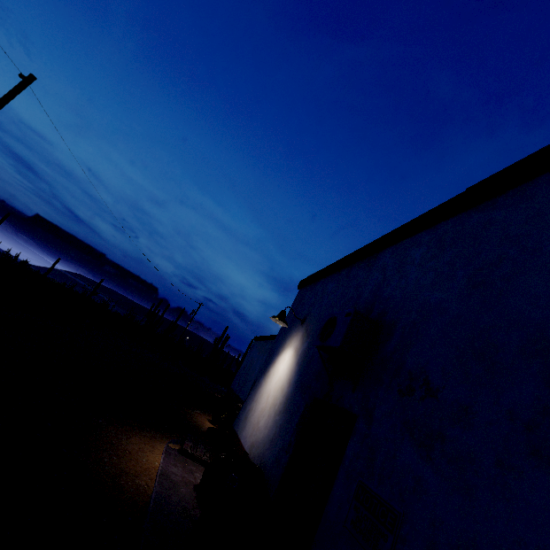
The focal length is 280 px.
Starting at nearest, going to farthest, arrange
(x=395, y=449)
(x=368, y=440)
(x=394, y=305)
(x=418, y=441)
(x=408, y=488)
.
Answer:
(x=408, y=488) → (x=418, y=441) → (x=395, y=449) → (x=368, y=440) → (x=394, y=305)

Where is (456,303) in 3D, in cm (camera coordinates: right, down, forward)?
(174, 27, 271)

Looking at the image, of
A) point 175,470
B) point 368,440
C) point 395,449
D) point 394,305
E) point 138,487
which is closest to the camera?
point 395,449

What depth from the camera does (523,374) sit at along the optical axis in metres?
1.87

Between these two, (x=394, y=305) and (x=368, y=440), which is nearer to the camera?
(x=368, y=440)

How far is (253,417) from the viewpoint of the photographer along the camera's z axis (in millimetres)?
6008

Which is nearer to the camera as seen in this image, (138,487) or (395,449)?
(395,449)

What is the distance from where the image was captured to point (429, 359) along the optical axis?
104 inches

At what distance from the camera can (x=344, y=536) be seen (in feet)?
7.93

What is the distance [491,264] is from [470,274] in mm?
203

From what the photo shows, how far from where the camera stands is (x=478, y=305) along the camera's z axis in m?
2.47

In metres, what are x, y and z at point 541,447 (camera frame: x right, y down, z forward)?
(1.50, 0.97, 1.59)

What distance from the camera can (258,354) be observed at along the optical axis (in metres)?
15.6

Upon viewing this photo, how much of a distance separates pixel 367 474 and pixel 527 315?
1.88 meters

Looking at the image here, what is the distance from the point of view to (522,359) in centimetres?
192

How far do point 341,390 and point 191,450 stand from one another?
4.19 metres

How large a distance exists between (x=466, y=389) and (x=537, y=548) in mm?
920

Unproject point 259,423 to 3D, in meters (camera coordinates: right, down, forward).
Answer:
(-0.28, 2.91, 5.51)

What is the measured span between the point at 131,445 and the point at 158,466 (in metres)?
0.68

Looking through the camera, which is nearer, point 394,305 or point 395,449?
point 395,449

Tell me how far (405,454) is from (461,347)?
1.01 m

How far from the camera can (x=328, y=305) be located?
564 cm

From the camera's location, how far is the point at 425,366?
2.63m
